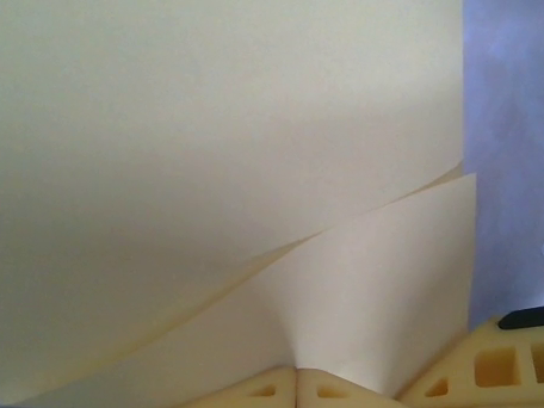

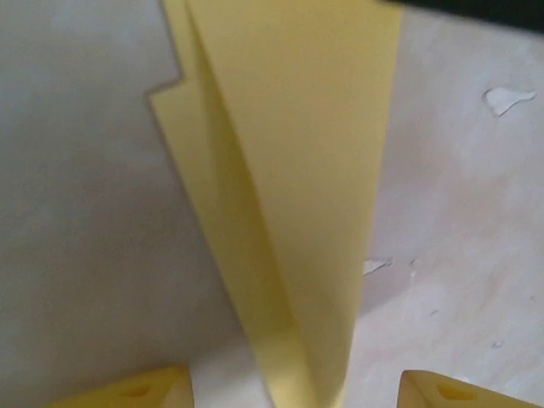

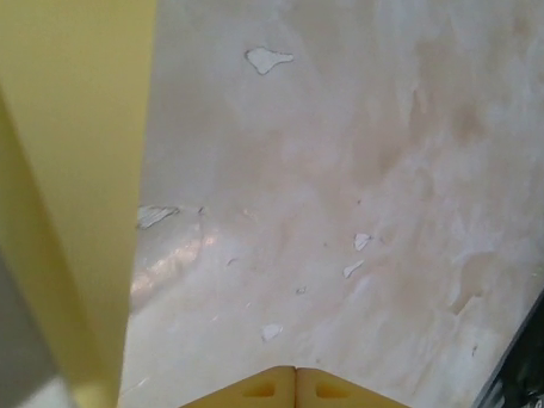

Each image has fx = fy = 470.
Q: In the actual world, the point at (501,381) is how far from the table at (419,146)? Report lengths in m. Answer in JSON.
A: {"result_m": 0.182}
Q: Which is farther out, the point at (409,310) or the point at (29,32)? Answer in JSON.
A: {"result": "point at (409,310)"}
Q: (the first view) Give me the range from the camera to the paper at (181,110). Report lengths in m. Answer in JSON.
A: {"result_m": 0.070}
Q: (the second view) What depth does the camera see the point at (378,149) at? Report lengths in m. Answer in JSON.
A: {"result_m": 0.100}
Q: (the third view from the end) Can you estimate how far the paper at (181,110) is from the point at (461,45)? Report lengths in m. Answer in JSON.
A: {"result_m": 0.068}
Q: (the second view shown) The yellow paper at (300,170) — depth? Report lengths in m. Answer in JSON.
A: {"result_m": 0.093}
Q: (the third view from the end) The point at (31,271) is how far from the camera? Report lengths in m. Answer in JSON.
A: {"result_m": 0.062}
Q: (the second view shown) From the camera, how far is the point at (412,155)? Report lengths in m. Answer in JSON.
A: {"result_m": 0.103}
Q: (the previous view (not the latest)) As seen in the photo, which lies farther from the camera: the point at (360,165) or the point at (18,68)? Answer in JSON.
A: {"result": "point at (360,165)"}
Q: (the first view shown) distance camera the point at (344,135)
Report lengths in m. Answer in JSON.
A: {"result_m": 0.089}
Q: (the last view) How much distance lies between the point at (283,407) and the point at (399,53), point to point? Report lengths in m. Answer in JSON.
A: {"result_m": 0.135}
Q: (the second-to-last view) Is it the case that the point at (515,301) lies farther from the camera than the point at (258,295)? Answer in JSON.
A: {"result": true}
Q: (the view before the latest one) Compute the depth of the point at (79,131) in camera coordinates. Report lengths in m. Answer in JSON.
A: {"result_m": 0.076}
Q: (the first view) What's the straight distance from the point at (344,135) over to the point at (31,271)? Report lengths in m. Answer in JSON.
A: {"result_m": 0.057}
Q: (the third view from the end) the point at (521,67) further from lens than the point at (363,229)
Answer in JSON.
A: {"result": true}
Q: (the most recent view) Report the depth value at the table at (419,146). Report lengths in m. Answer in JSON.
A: {"result_m": 0.183}
